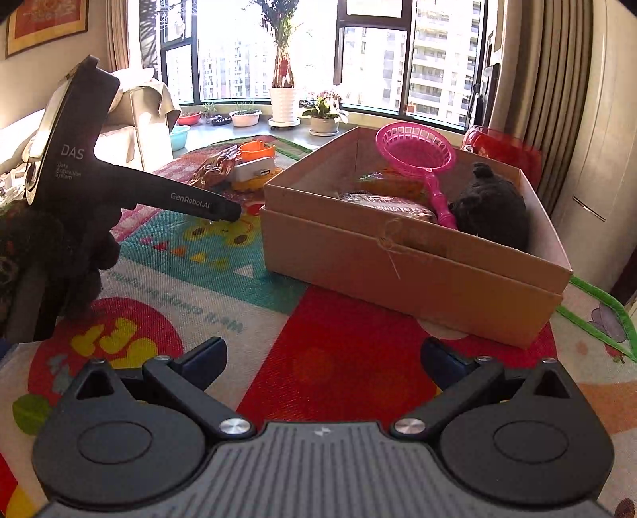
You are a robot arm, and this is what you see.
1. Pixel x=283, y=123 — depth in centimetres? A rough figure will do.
262
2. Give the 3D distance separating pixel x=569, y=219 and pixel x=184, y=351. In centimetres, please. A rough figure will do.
105
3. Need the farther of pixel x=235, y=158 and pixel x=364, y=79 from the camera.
pixel x=364, y=79
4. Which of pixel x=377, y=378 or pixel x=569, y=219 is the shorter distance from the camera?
pixel x=377, y=378
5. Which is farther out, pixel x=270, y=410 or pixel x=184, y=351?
pixel x=184, y=351
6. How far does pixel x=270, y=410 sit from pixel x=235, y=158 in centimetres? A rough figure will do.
28
